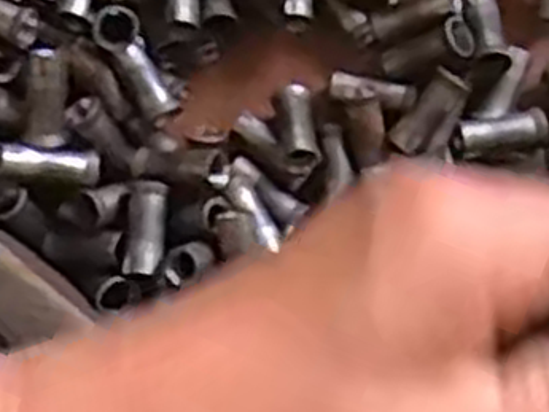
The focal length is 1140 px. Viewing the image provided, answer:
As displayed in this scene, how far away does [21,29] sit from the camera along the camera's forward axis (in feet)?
1.02

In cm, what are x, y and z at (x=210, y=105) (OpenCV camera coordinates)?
(-1.8, -2.9, 33.2)

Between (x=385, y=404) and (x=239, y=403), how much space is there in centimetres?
2.5

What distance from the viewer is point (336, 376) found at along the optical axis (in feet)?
0.65

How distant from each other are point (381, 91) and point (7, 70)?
3.99 inches

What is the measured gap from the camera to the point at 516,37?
0.33 m

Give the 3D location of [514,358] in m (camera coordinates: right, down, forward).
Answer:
(0.045, 0.029, 0.214)

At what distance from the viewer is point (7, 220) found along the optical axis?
1.011 ft

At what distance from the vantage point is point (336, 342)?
0.20 metres

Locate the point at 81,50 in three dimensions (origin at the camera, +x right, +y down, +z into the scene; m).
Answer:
(-0.051, -0.042, 0.312)

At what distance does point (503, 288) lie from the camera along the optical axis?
0.20 meters

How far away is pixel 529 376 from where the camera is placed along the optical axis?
212mm

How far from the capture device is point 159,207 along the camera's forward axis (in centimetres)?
30.9

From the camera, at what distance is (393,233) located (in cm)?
20.3
